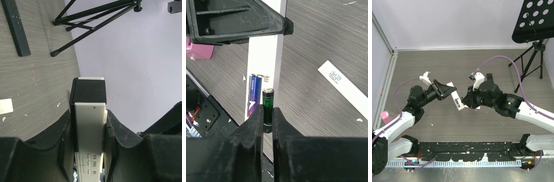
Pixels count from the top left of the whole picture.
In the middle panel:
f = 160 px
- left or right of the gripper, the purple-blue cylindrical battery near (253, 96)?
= left
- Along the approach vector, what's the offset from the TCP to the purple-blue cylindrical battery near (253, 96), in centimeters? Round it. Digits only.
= 2
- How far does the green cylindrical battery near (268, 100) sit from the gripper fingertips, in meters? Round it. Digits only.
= 0.02
